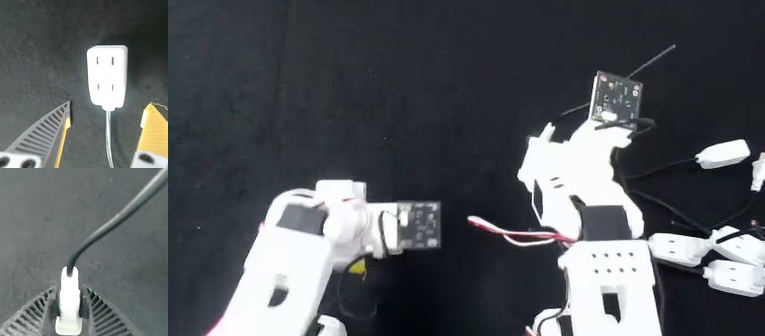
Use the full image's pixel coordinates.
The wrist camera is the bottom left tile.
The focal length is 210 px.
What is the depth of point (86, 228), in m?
0.25
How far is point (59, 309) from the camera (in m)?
0.13
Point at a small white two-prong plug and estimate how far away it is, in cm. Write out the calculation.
Location: (68, 310)
Edges: (68, 276), (68, 335)
Size in pixels = 335 - 276 = 59 px
Real size: about 3.7 cm
Distance = focal length * real size / size in pixels = 210 * 3.7 / 59 = 13.2 cm
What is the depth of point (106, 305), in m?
0.11
